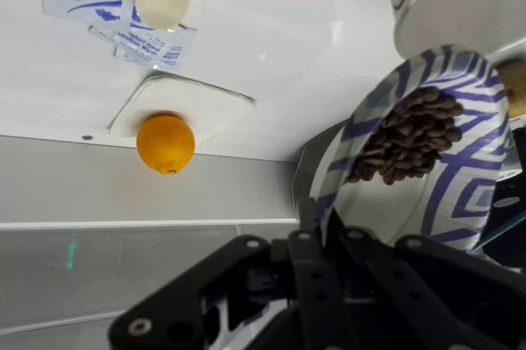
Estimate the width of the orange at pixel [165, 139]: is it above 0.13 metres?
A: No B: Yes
A
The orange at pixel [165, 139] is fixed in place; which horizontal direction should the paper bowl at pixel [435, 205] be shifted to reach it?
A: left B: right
A
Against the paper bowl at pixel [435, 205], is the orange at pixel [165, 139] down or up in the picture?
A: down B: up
B
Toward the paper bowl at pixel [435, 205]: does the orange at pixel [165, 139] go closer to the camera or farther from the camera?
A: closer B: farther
A
